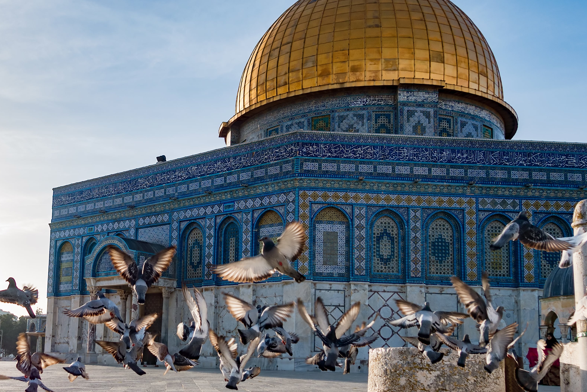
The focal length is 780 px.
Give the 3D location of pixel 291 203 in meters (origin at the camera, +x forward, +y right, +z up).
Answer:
(18.74, -0.05, -0.18)

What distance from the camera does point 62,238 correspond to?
963 inches

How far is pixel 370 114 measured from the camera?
2151 centimetres

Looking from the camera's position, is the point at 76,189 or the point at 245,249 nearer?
the point at 245,249

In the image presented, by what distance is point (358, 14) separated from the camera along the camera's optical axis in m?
22.7

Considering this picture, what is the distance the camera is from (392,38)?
72.2 feet

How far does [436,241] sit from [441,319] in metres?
11.6

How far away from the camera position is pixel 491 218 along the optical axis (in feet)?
62.2

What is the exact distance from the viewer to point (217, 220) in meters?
20.5

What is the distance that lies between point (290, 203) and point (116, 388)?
8.09m

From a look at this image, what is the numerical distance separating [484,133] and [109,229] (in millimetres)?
11247

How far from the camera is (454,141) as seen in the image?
19.2 m

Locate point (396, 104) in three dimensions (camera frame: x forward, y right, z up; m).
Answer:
(21.41, 2.83, 2.52)

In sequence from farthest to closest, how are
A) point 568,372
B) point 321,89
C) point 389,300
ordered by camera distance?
point 321,89
point 389,300
point 568,372

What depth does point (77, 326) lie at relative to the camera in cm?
2325

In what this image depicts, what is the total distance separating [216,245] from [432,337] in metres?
13.8

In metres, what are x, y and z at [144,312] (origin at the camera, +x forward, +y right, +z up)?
(21.38, -4.01, -3.14)

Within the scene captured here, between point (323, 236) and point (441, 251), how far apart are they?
115 inches

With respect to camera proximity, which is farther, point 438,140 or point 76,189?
point 76,189

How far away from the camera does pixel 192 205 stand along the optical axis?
21.2 metres

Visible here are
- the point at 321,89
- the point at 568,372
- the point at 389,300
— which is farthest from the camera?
the point at 321,89

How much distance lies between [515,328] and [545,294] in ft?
32.4

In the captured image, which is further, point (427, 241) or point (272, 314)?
point (427, 241)
